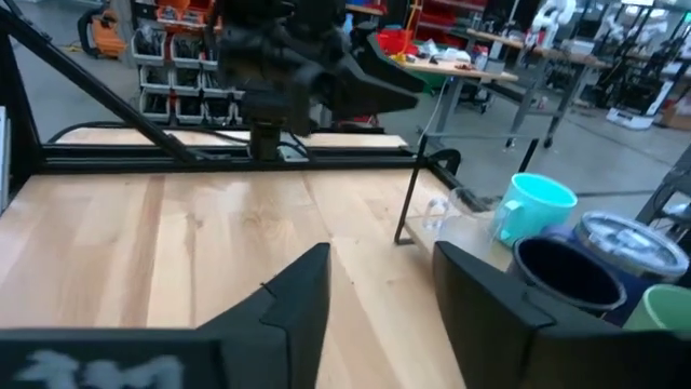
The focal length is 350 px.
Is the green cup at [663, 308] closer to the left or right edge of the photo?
right

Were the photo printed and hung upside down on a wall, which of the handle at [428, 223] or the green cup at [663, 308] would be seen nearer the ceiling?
the green cup

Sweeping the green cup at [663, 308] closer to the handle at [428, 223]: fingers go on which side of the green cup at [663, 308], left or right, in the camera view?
right

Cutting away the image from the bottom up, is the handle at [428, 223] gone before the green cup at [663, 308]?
no

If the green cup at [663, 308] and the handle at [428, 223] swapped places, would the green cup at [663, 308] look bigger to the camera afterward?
no

